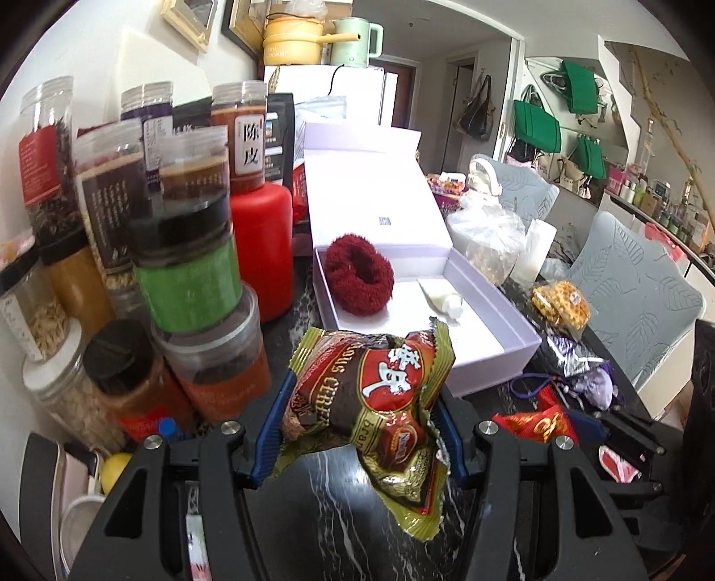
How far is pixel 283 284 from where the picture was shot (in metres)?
0.318

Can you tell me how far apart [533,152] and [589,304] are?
1666 millimetres

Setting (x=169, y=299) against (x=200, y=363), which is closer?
(x=169, y=299)

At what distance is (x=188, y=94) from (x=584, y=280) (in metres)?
1.025

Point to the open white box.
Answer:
(492, 353)

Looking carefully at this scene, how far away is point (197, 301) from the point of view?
14.1cm

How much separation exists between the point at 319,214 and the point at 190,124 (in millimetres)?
231

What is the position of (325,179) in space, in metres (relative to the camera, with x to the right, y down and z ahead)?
(-0.050, -0.203, 0.420)

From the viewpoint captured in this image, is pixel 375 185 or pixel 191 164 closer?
pixel 191 164

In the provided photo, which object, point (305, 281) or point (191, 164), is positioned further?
point (305, 281)

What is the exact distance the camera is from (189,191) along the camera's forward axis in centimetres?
15.8

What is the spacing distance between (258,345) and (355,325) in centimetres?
15.8

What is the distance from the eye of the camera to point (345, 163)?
0.446 meters

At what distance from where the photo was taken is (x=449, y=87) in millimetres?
2347

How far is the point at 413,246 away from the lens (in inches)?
16.02

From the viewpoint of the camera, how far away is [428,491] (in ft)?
0.233

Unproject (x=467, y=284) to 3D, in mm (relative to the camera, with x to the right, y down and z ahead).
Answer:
(170, -28, 396)

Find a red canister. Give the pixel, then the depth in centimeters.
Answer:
(264, 250), 27.3 centimeters

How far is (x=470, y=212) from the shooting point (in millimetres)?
440
